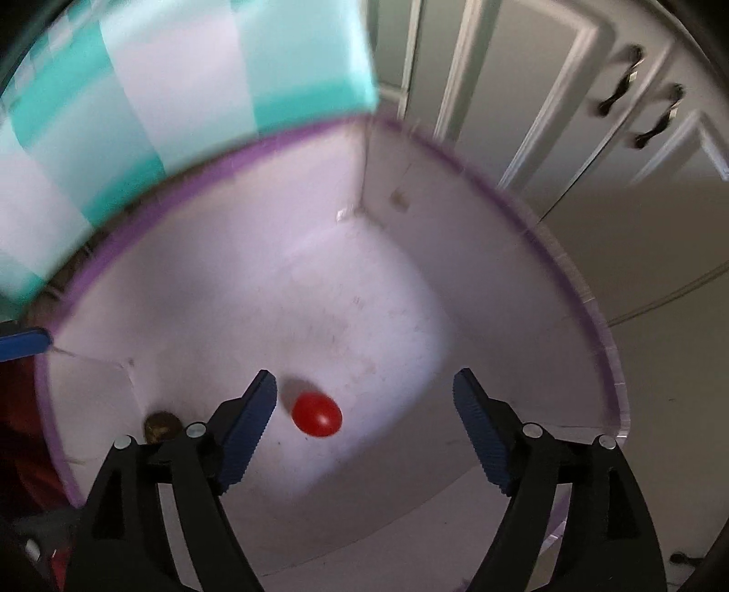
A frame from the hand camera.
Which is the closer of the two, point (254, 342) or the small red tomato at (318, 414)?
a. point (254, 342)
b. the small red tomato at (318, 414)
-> b.
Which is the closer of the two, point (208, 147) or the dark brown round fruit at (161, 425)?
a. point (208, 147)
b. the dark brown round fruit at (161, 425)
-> a.
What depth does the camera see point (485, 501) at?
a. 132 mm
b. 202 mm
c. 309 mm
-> a.
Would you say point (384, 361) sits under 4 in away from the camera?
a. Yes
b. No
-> b.
